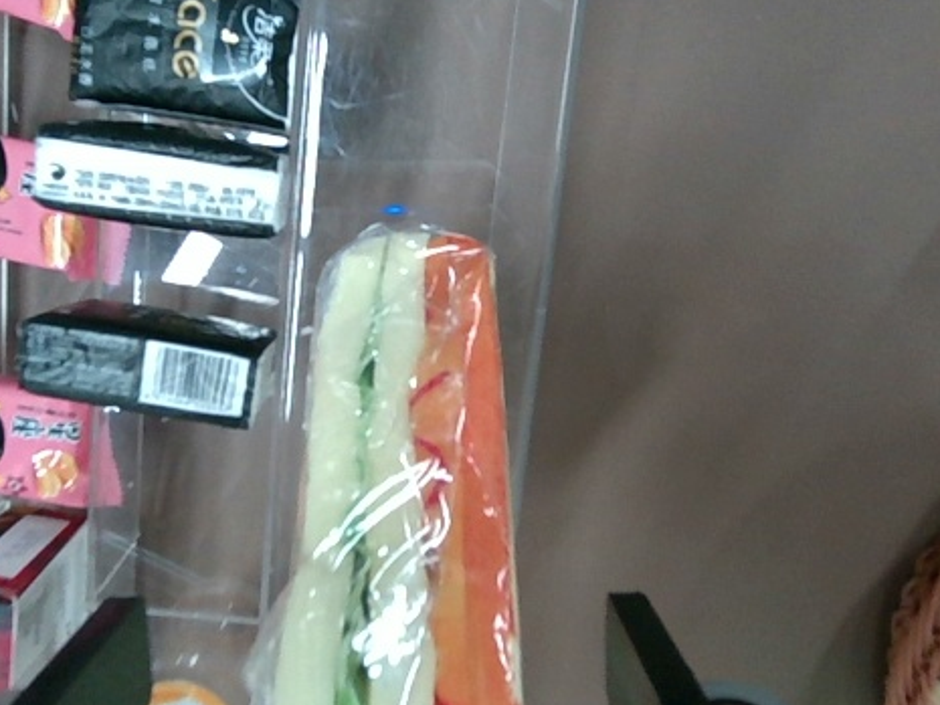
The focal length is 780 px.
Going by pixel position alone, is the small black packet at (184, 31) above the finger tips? Yes.
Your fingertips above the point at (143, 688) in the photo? Yes.
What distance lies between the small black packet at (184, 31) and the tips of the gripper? The gap from the gripper tips to the small black packet at (184, 31) is around 18.4 cm.
